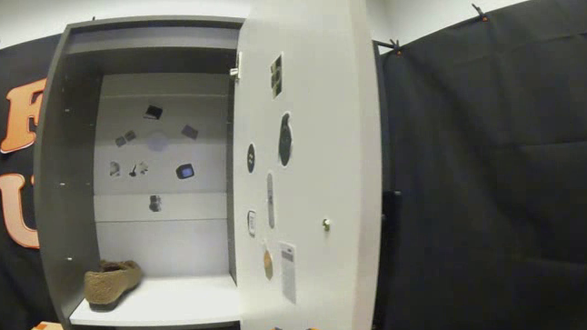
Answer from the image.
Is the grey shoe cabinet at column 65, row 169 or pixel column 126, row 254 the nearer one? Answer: grey shoe cabinet at column 65, row 169
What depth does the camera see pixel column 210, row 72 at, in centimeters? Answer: 71.9
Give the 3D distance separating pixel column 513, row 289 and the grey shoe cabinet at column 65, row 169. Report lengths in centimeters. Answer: 118.2
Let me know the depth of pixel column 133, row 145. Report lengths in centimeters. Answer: 65.8
